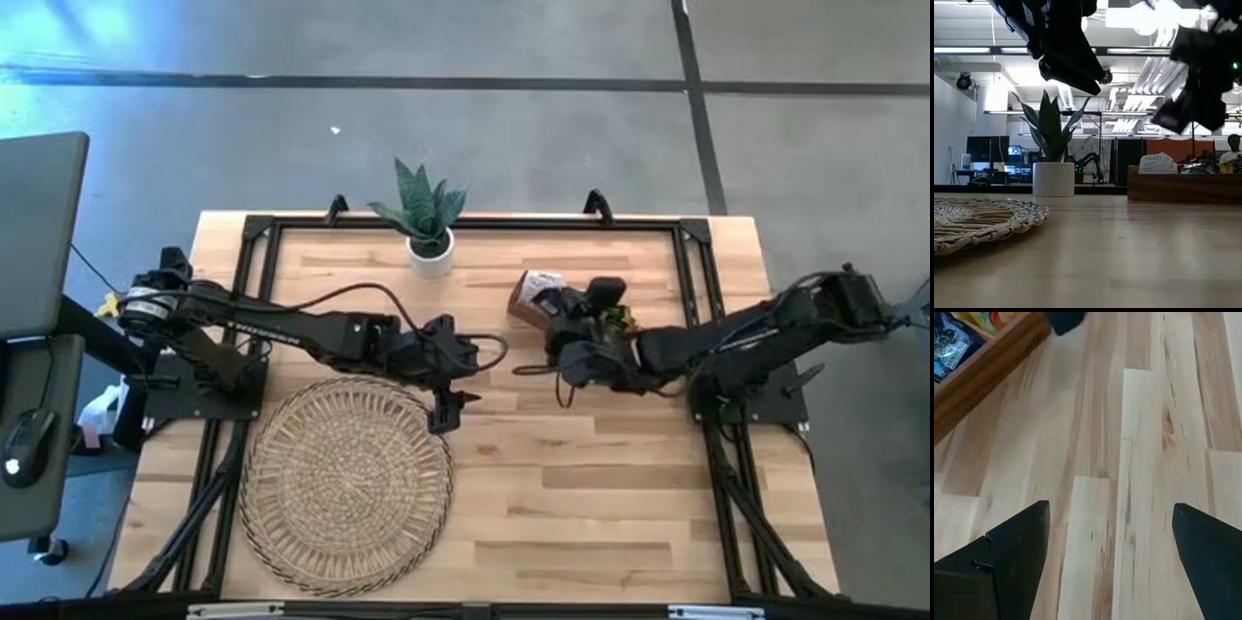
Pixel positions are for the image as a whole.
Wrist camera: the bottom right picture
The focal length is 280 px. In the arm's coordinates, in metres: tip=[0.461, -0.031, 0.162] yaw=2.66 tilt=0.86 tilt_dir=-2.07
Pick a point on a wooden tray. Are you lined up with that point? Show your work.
Wooden tray: at (954, 393)
Where the gripper would land if lowered straight down: (1102, 575)
Error right in the image: about -0.146 m
Error up in the image: about 0.163 m
Image right, in the arm's axes = (cos(yaw), sin(yaw)) = (cos(2.66), sin(2.66)) = (-0.886, 0.463)
Image up, in the arm's axes = (-sin(yaw), cos(yaw)) = (-0.463, -0.886)
Move = error right * image right + error up * image up = -0.146 * (-0.886, 0.463) + 0.163 * (-0.463, -0.886) = (0.054, -0.212) m
Target = tip + move = (0.461, -0.031) + (0.054, -0.212) = (0.515, -0.243) m
Length of the move = sqrt(0.054^2 + (-0.212)^2) = 0.219 m
Lined up (within 0.02 m)? 0.219 >= 0.02, so no
